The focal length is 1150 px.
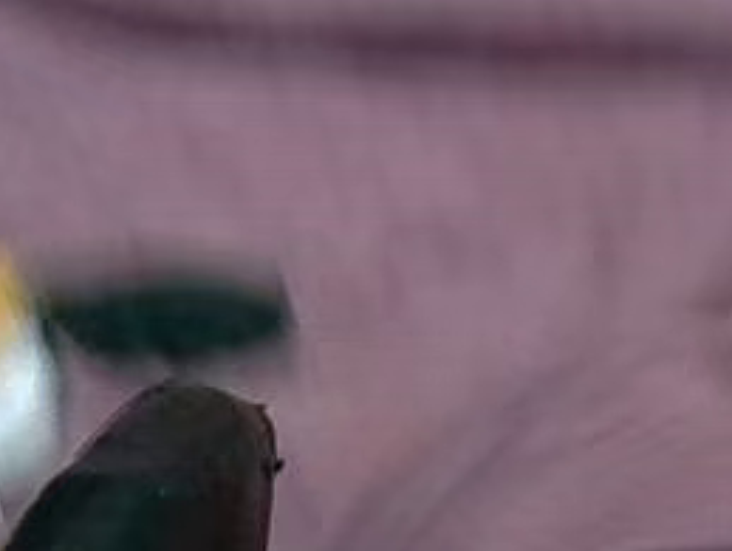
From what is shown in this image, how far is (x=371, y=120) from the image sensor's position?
25.4 centimetres

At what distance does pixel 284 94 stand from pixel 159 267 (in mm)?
57

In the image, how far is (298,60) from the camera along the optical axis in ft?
0.895

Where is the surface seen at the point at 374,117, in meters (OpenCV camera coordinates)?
(0.003, -0.034, 0.254)

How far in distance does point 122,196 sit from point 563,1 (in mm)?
107

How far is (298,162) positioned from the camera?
24.7 centimetres

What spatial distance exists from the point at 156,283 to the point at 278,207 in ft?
0.097

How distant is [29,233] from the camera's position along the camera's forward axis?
0.241m

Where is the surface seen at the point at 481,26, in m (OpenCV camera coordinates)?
(0.027, -0.056, 0.261)

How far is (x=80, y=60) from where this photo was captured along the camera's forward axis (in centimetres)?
28.5

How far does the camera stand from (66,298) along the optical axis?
224 millimetres

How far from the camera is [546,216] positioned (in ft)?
0.730

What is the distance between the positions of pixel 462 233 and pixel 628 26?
0.067 metres

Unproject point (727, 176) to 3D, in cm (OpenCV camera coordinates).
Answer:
(7.1, -1.9, 21.9)

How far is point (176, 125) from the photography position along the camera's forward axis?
26.3cm

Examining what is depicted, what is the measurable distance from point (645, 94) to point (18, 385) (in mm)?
136

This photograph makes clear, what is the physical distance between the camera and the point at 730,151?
22.3 centimetres
